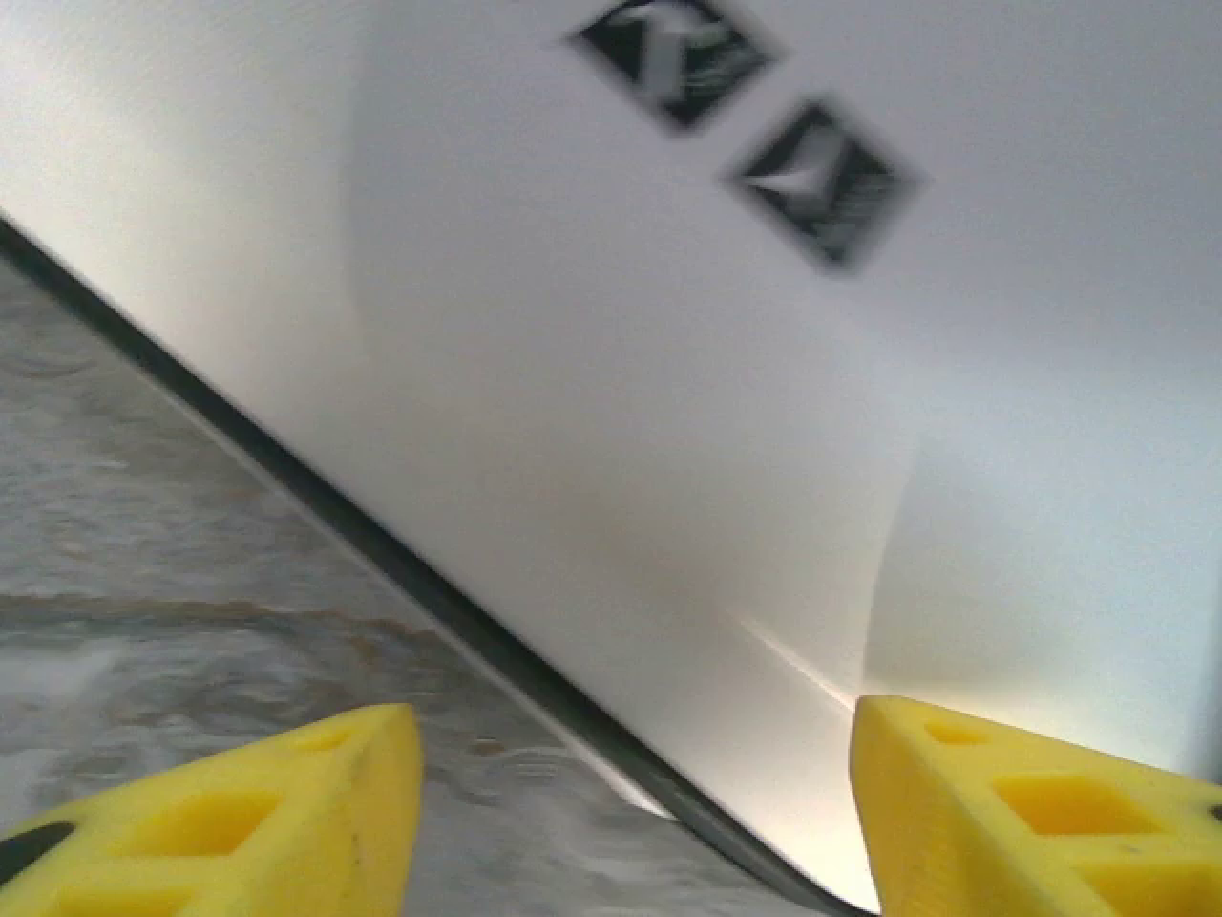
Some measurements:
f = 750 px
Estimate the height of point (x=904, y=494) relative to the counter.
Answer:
20.9 cm.
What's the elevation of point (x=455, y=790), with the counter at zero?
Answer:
0.0 cm.
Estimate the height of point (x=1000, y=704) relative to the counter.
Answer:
20.5 cm.
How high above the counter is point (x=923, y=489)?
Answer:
20.9 cm.
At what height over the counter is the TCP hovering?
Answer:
19.0 cm.
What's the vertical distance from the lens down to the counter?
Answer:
28.3 cm.
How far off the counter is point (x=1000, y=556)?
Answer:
21.0 cm.
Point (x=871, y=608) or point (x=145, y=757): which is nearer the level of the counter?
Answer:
Point (x=145, y=757).
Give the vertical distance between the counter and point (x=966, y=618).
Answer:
20.7 cm.
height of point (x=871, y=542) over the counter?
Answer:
20.6 cm.
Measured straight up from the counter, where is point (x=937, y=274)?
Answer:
21.3 cm.
